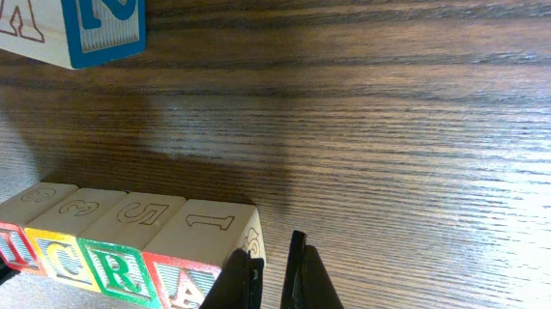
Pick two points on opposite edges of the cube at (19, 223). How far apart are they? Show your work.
Real size ≈ 3.6 cm
Edges: (5, 262), (34, 185)
Size in the image = √((34 - 5)² + (262 - 185)²) = 82 px
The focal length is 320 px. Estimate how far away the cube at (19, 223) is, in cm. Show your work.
Distance = focal length · real size / size in the image = 320 · 3.6 / 82 = 14.0 cm
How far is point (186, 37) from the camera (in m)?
0.096
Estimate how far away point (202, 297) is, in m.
0.102
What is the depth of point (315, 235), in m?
0.113
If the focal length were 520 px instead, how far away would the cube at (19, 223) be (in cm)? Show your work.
Distance = focal length · real size / size in the image = 520 · 3.6 / 82 = 22.8 cm
